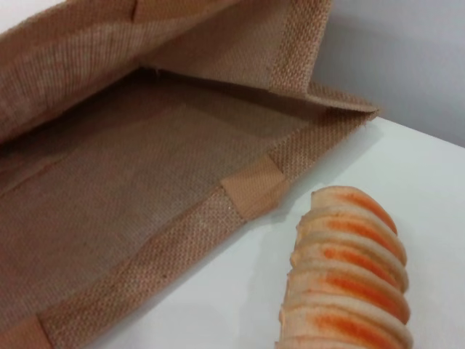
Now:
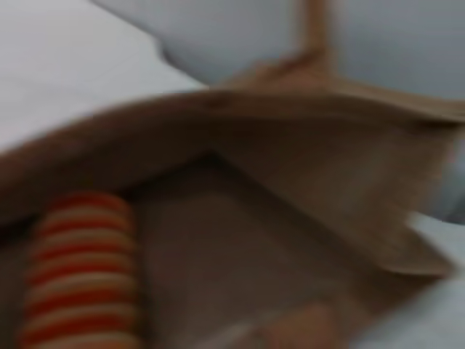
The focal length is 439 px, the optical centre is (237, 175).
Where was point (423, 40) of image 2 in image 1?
out of view
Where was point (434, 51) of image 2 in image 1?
out of view
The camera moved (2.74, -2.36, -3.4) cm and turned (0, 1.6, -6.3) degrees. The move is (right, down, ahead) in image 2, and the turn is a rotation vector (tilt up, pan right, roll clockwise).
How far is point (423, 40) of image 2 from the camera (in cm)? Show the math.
Match in image 1: out of view, so can't triangulate
Depth ~ 31.2 cm
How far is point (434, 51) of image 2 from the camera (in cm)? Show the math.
Match in image 1: out of view, so can't triangulate
Depth ~ 31.2 cm
